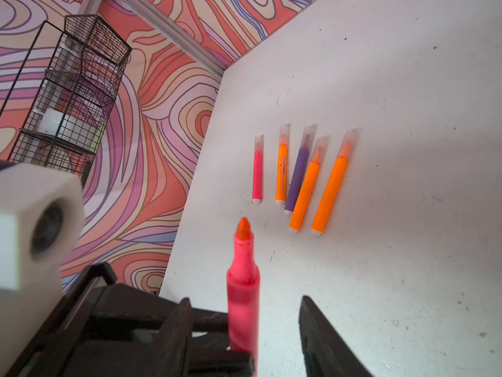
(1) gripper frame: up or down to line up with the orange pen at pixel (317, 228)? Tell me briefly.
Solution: Move down.
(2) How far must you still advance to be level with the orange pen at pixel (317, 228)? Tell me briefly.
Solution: Close to 15.8 cm.
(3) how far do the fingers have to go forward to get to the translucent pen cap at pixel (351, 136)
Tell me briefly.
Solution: Approx. 21.6 cm.
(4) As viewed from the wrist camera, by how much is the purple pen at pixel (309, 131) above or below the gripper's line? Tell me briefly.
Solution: Go 1.2 cm up.
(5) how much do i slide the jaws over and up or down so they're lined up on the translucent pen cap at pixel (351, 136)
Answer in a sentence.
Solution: Move 15.0 cm to the right and 1.8 cm up to align with the translucent pen cap at pixel (351, 136).
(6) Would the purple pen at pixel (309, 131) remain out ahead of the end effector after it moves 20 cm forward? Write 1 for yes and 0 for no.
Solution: 1
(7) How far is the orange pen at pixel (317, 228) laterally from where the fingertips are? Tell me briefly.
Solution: Looks like 10.1 cm to the right.
